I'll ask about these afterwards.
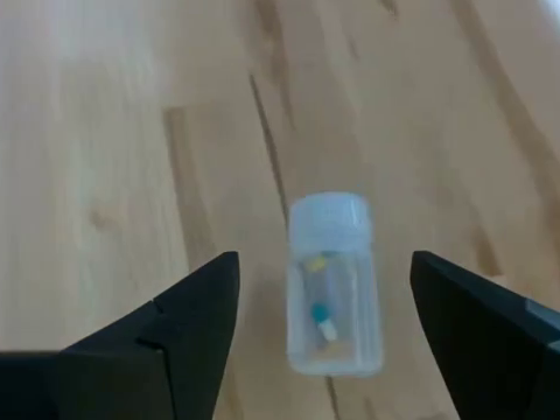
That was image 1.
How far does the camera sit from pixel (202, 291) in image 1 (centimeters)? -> Roughly 7.9 cm.
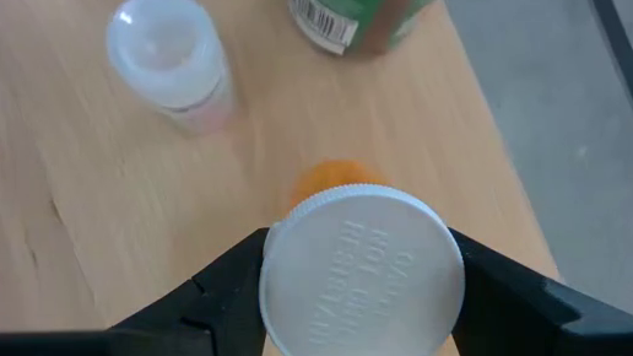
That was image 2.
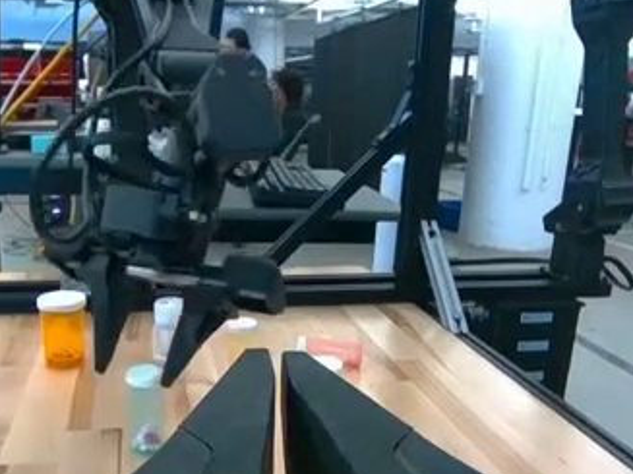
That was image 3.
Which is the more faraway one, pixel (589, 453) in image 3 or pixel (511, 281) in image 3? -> It's pixel (511, 281) in image 3.
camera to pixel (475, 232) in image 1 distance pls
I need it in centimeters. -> Maybe 16.6 cm.
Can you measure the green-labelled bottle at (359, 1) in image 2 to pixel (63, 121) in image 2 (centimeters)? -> roughly 13.2 cm
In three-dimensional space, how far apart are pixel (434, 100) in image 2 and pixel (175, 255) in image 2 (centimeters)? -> It comes to 13.6 cm.
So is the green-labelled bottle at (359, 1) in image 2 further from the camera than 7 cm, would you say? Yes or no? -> Yes.
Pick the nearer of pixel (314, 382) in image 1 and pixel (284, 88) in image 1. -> That's pixel (314, 382) in image 1.
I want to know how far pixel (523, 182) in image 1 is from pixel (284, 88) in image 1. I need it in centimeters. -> Roughly 12.4 cm.
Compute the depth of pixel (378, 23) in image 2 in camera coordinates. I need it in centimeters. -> Around 14.5 cm.
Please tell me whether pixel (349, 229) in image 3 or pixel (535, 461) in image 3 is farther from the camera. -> Pixel (349, 229) in image 3 is the farther one.
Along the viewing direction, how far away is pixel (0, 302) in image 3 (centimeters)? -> 54.8 cm or so.
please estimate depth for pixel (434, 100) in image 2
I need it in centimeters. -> It's roughly 18.5 cm from the lens.
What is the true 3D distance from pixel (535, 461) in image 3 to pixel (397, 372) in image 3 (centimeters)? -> About 12.0 cm, straight-line.
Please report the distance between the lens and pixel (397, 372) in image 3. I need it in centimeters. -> It's roughly 48.7 cm from the lens.
